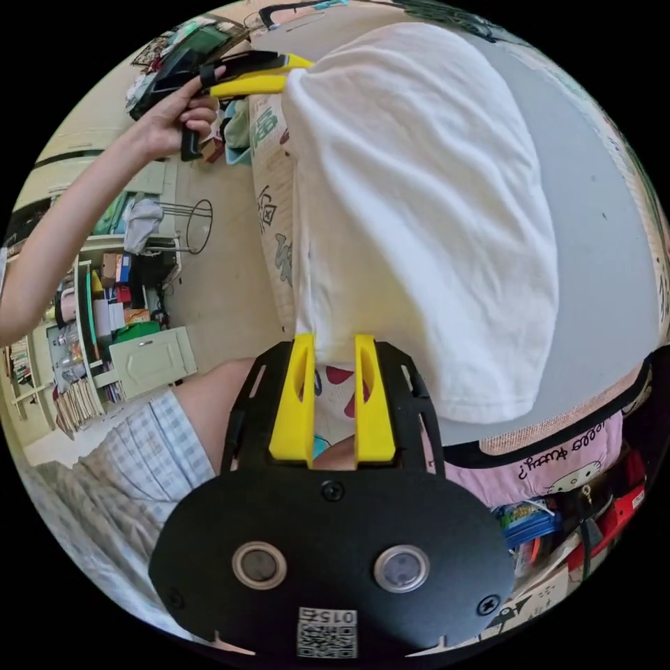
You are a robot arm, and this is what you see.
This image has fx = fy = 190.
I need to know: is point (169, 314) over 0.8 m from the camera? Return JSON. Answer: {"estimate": true}
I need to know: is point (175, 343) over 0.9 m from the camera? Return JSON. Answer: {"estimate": true}
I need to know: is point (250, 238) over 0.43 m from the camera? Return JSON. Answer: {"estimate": true}
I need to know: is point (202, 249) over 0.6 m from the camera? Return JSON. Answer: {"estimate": true}
